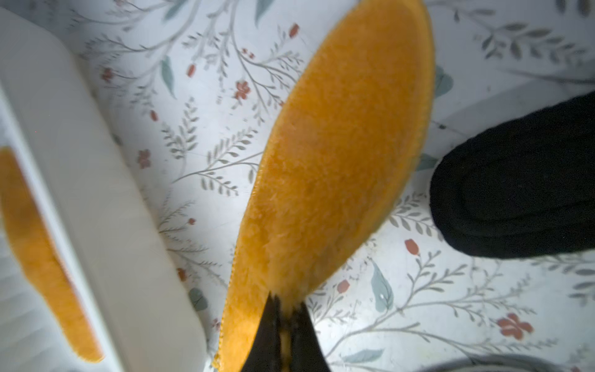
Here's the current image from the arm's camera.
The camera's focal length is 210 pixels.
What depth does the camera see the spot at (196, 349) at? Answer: Roughly 6.1 in
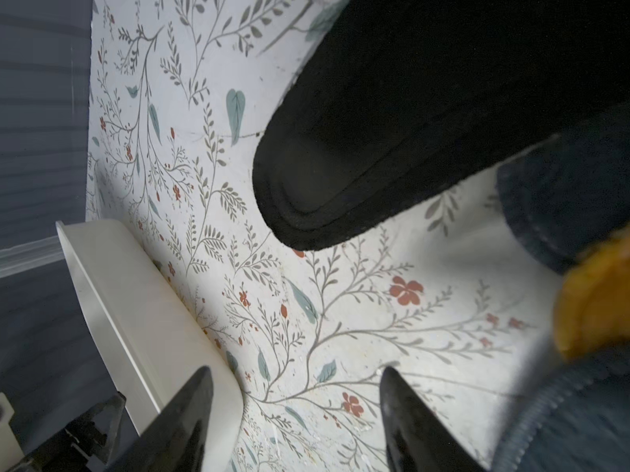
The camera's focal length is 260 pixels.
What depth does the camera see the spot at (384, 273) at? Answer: Roughly 5.0 in
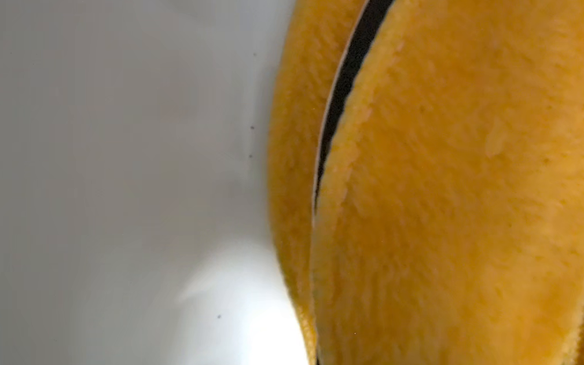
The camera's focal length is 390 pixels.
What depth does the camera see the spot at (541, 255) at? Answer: Roughly 3.4 in
